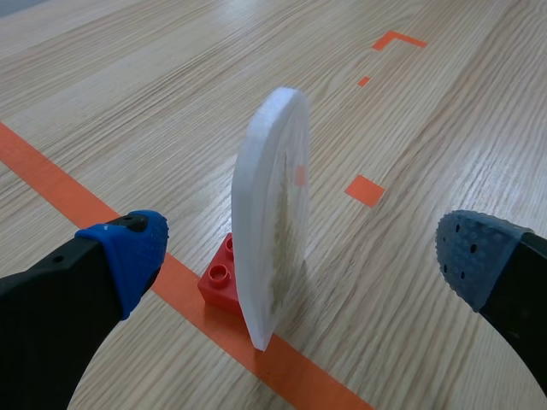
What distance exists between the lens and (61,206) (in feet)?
0.65

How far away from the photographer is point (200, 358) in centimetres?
15.0

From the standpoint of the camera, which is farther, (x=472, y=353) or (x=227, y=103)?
(x=227, y=103)

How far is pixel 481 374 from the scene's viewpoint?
0.15m

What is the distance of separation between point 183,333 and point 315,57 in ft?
0.84

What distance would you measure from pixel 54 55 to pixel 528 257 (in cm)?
36.1

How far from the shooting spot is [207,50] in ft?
0.99

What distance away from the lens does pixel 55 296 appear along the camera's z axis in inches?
2.71

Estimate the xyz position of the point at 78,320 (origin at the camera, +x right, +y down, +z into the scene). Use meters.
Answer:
(-0.045, 0.025, 0.075)

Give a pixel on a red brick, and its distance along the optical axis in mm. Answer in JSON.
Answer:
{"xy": [220, 280], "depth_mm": 151}

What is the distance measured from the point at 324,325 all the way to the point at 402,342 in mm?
37

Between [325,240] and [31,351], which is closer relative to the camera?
[31,351]

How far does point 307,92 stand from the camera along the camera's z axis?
0.27 m

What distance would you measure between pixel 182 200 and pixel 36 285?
140 millimetres

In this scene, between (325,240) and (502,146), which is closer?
(325,240)

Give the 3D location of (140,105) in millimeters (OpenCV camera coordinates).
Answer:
(-103, -81, 254)

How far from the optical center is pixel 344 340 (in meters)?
0.16

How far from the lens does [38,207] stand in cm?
19.6
